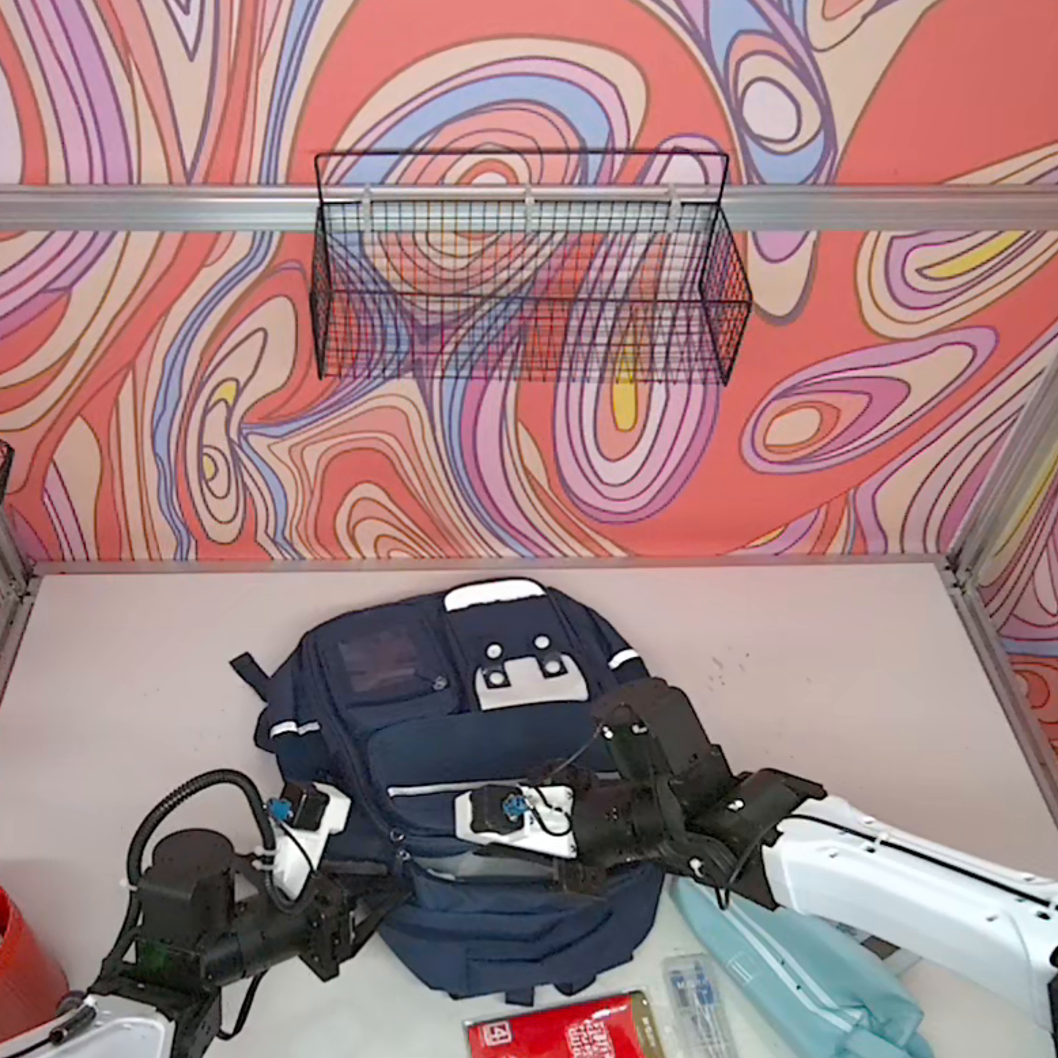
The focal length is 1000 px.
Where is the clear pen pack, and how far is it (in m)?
(695, 992), 0.885 m
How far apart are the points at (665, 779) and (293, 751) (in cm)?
44.0
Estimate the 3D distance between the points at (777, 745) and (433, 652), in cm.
38.3
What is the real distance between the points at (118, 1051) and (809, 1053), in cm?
56.8
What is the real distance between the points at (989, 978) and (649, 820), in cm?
24.1
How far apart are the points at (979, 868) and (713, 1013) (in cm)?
39.7
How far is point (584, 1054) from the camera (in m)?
0.850
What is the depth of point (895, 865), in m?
0.554
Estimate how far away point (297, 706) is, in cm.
102.4
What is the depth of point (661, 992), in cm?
89.2
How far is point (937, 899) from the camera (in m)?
0.528
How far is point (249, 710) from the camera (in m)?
1.099
